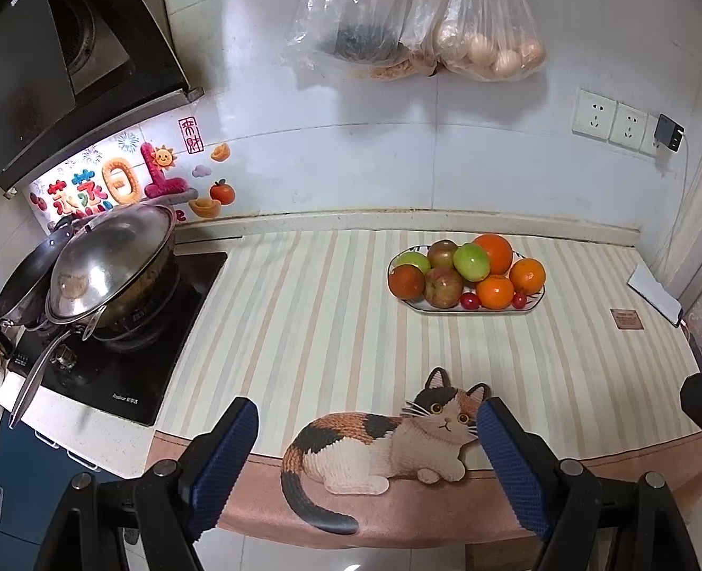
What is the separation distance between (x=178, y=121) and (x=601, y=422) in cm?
90.3

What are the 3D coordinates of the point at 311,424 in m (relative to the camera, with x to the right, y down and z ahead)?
(-0.053, 0.183, 0.401)

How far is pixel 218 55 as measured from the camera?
1.415 feet

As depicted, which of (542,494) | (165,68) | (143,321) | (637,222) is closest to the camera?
(542,494)

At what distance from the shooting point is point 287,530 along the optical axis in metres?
0.317

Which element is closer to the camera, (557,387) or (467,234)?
(557,387)

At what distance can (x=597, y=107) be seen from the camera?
1.316 feet

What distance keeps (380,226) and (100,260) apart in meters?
0.542

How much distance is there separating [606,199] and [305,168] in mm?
649

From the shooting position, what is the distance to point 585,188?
20.95 inches

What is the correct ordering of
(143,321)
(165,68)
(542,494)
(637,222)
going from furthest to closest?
(637,222), (143,321), (165,68), (542,494)

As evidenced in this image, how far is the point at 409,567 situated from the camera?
0.746m

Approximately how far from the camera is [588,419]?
34.3 centimetres

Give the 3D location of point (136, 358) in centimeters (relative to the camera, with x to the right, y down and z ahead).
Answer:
(-39.9, 12.6, 49.8)

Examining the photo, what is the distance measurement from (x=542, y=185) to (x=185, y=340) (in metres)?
0.743

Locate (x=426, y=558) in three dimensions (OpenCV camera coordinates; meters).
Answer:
(0.240, 0.885, 0.761)

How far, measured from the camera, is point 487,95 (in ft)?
1.478

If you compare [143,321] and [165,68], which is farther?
[143,321]

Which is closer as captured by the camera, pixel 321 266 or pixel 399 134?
pixel 399 134

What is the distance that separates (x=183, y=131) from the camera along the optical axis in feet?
1.787

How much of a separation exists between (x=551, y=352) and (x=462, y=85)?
45.9 centimetres

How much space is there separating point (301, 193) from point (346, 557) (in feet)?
3.584

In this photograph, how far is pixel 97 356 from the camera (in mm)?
508
